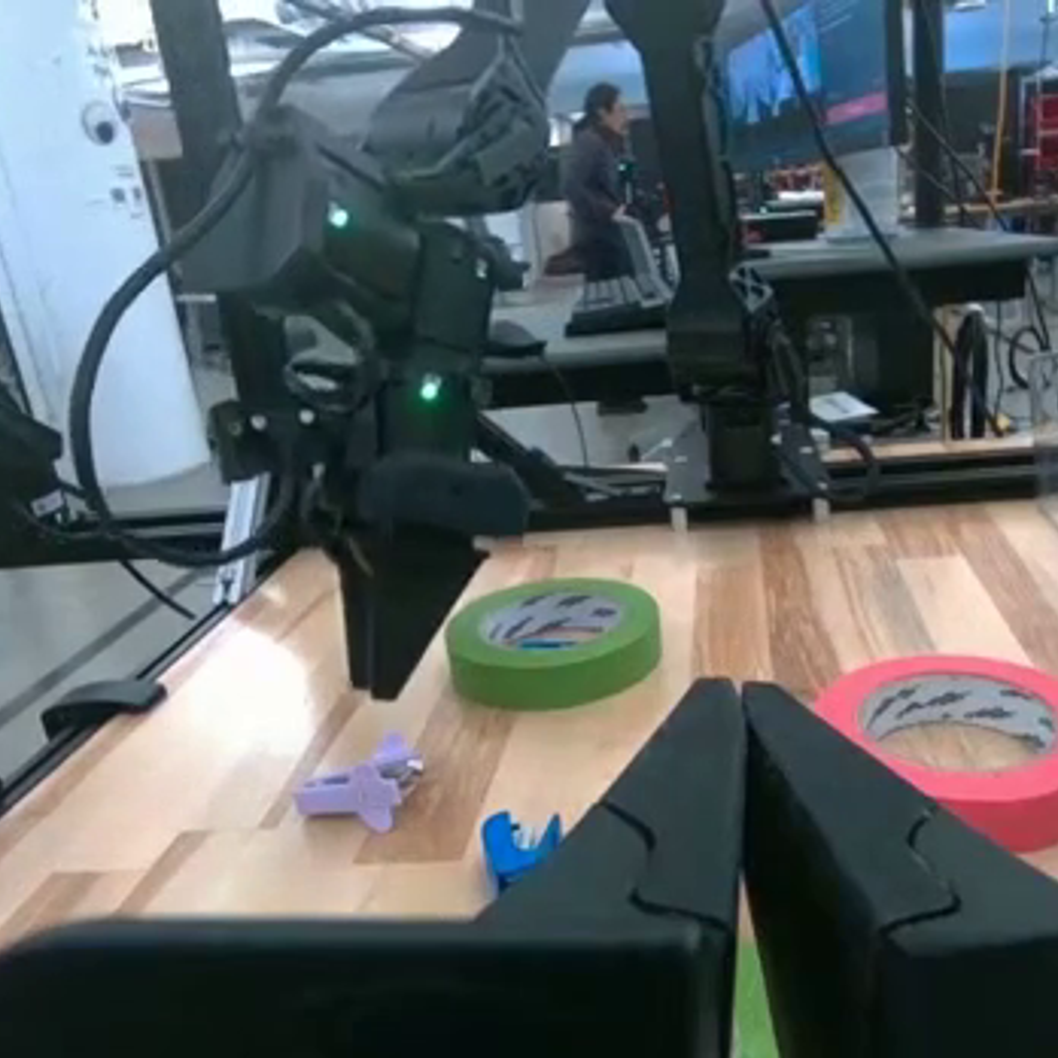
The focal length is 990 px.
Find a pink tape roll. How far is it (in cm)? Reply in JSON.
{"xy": [1032, 804], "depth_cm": 36.0}
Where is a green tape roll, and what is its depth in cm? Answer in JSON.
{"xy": [554, 643], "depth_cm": 52.4}
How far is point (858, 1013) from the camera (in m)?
0.06
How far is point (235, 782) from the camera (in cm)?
46.3
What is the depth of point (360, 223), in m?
0.39
